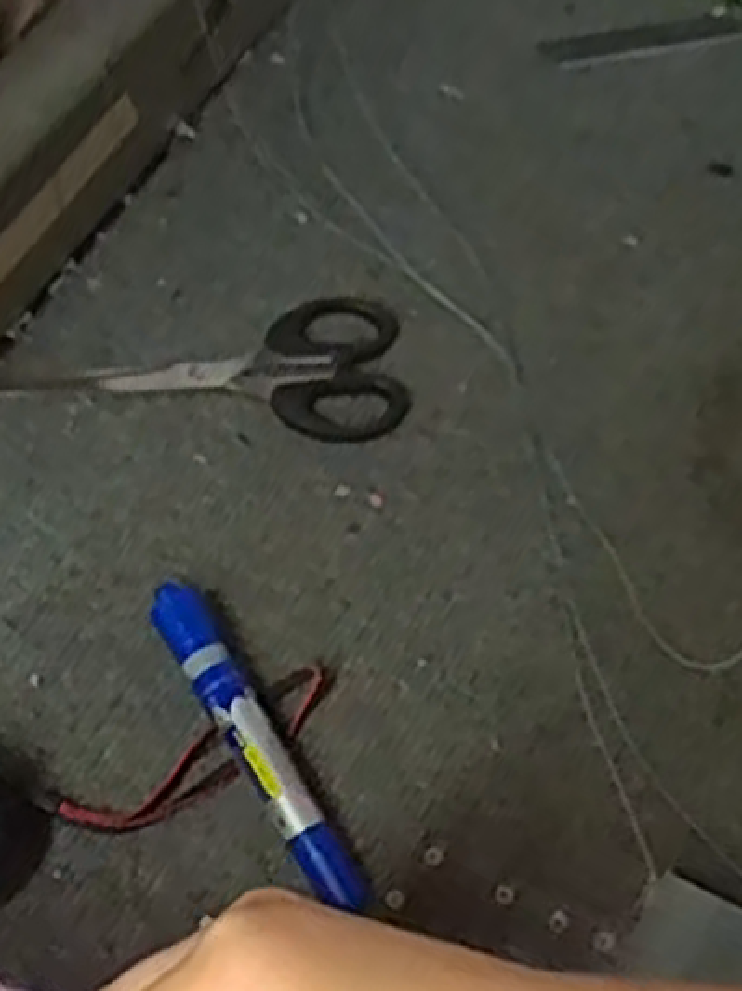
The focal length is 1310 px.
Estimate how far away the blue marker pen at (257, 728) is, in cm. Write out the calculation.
Edge pixels: (164, 582), (362, 913)
Actual size parallel to the image plane ≈ 14.0 cm
Size in the image = √((362 - 164)² + (913 - 582)²) = 386 px
Distance from the camera = focal length · actual size / size in the image = 1310 · 14.0 / 386 = 47.5 cm
